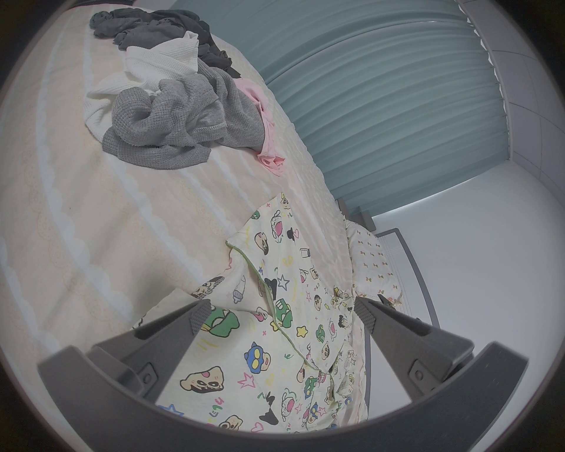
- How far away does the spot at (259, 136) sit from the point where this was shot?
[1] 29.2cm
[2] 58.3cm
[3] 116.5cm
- 1
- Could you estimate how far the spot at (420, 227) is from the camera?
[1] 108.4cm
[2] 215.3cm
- 1
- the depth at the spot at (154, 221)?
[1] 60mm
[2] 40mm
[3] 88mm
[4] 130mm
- 4
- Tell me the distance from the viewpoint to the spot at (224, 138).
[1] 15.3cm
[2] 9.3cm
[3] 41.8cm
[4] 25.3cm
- 4
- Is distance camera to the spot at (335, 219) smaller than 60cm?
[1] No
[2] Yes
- 1
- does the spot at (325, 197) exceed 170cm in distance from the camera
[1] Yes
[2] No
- 2
